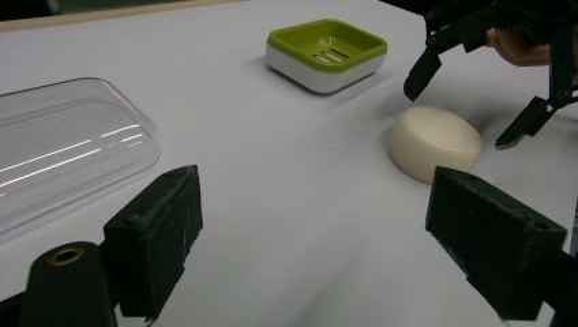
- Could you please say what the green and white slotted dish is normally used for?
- Holding soap while it drains.
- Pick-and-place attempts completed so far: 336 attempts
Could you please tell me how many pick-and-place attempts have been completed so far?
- So far, 336 attempts have been completed.
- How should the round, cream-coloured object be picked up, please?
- Gently, gripping it by its sides.
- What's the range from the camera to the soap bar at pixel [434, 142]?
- 21.6 cm
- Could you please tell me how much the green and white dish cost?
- Sorry, I can't tell its price.
